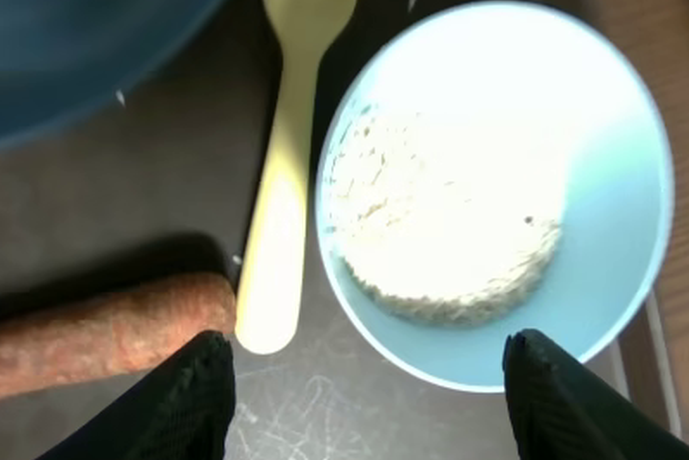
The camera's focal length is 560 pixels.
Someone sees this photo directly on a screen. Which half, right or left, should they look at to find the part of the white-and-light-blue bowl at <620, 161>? right
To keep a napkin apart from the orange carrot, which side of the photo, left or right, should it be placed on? right
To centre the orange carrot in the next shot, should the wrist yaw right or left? left
